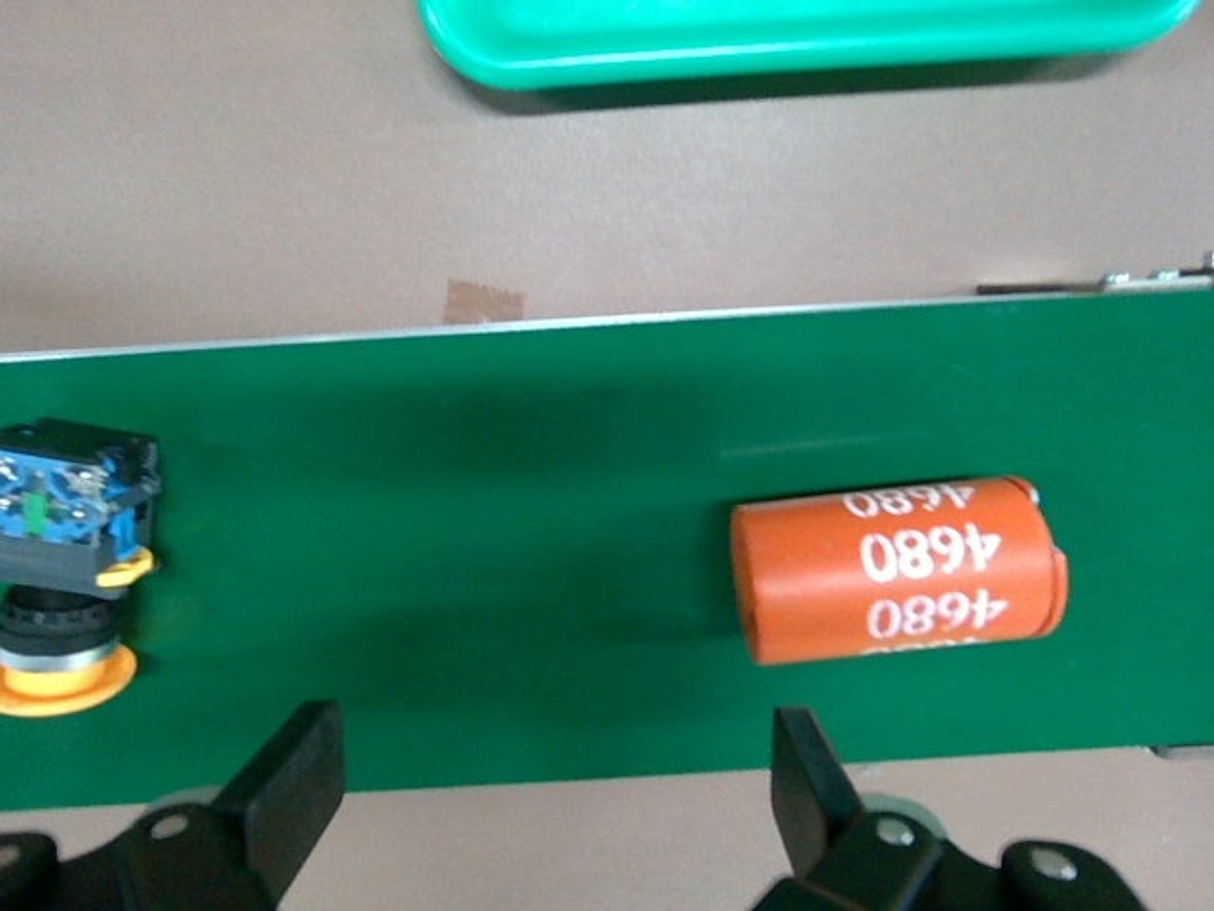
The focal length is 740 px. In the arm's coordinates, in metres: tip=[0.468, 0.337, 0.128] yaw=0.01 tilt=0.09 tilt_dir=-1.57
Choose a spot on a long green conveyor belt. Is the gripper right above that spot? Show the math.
Long green conveyor belt: pixel (458, 536)
Spot straight below the gripper: (575, 608)
Error right in the picture ≈ -0.035 m
Error up in the picture ≈ 0.024 m
Picture right, in the arm's axes = (cos(yaw), sin(yaw)) = (cos(0.01), sin(0.01)) = (1.000, 0.010)
Picture up, in the arm's axes = (-sin(yaw), cos(yaw)) = (-0.010, 1.000)
Move = error right × picture right + error up × picture up = -0.035 × (1.000, 0.010) + 0.024 × (-0.010, 1.000) = (-0.035, 0.024) m
Goal = tip + move = (0.468, 0.337) + (-0.035, 0.024) = (0.433, 0.361) m
Length of the move = √((-0.035)² + 0.024²) = 0.042 m
Lined up (within 0.02 m)? 0.042 ≥ 0.02, so no
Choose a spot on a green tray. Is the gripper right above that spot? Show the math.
Green tray: pixel (503, 42)
Spot straight below the gripper: (575, 608)
Error right in the picture ≈ -0.022 m
Error up in the picture ≈ 0.177 m
Picture right, in the arm's axes = (cos(yaw), sin(yaw)) = (cos(0.01), sin(0.01)) = (1.000, 0.010)
Picture up, in the arm's axes = (-sin(yaw), cos(yaw)) = (-0.010, 1.000)
Move = error right × picture right + error up × picture up = -0.022 × (1.000, 0.010) + 0.177 × (-0.010, 1.000) = (-0.024, 0.177) m
Goal = tip + move = (0.468, 0.337) + (-0.024, 0.177) = (0.444, 0.514) m
Length of the move = √((-0.024)² + 0.177²) = 0.179 m
Lined up (within 0.02 m)? 0.179 ≥ 0.02, so no
